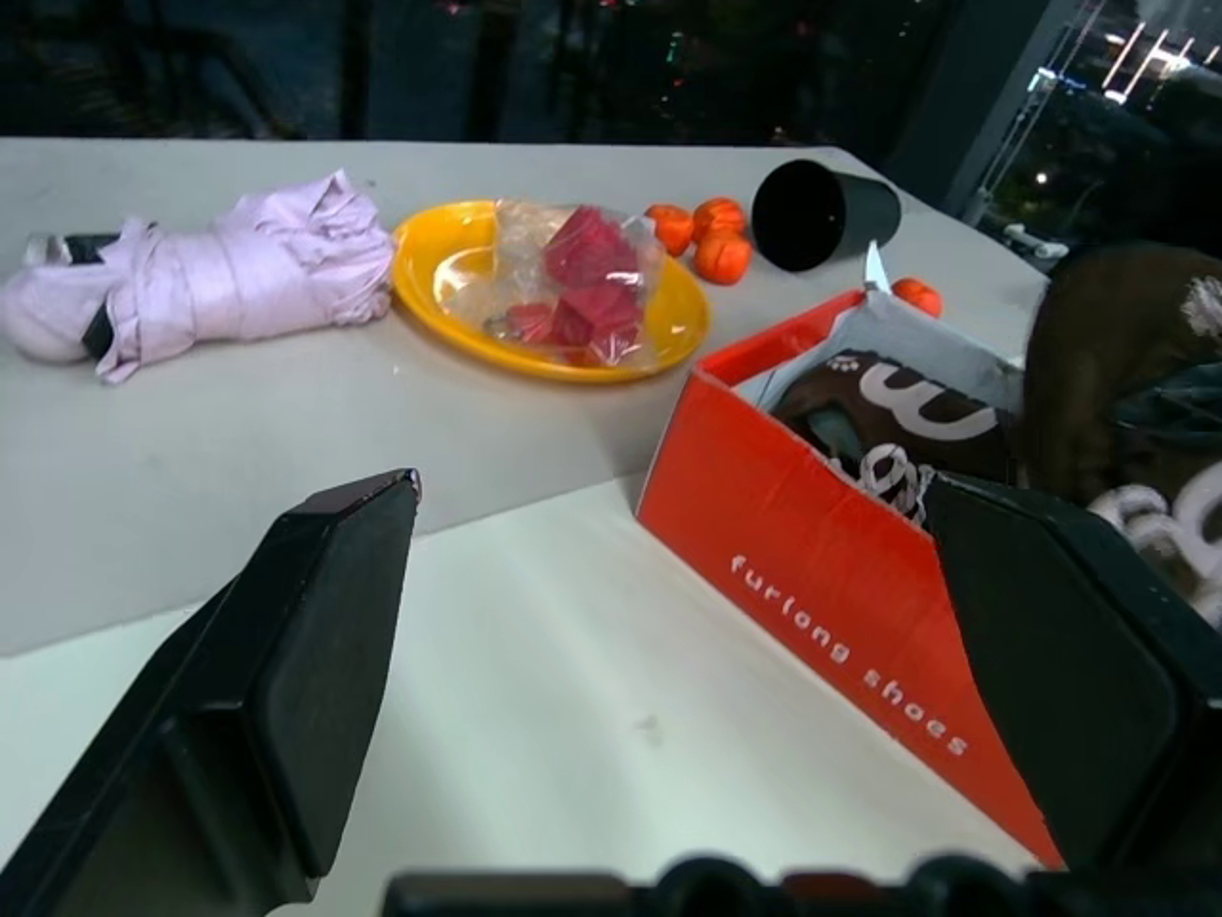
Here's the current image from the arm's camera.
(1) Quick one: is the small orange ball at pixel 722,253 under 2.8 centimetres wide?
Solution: no
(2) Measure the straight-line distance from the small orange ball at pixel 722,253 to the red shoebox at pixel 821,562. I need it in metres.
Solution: 0.327 metres
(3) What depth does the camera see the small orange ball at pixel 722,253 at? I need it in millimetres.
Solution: 538 millimetres
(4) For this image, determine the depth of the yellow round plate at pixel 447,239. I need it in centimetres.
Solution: 46.4 centimetres
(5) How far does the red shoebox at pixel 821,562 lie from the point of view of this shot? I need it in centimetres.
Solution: 26.9 centimetres
